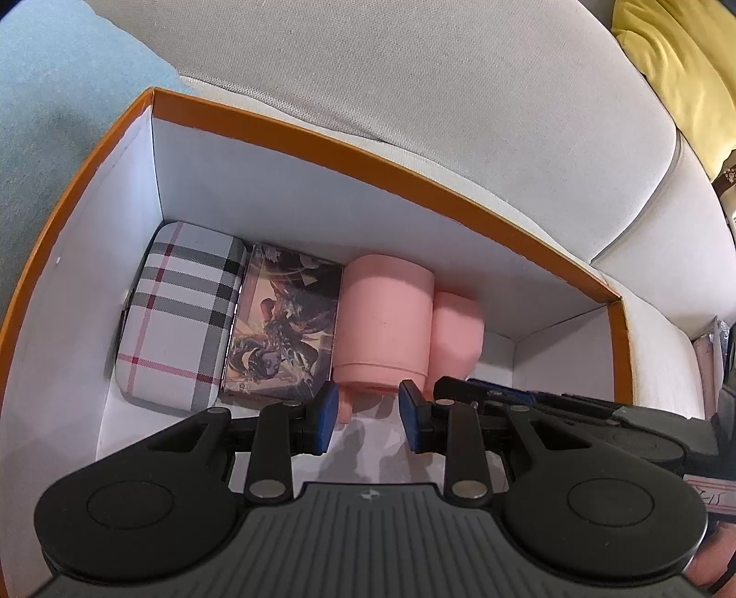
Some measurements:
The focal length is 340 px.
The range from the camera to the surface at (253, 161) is 140 mm.
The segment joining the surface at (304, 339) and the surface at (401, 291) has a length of 60 mm.
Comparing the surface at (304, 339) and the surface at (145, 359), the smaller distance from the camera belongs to the surface at (145, 359).
